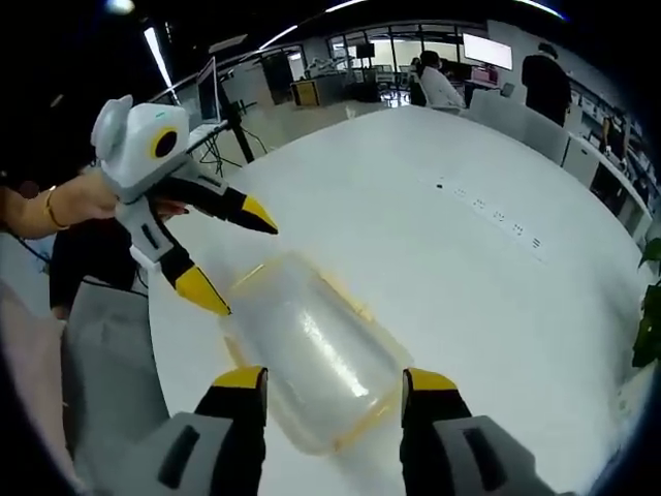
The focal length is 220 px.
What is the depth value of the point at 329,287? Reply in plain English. Looks like 0.271 meters.
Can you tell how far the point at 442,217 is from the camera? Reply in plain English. Depth: 0.309 meters.
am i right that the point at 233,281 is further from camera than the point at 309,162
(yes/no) no
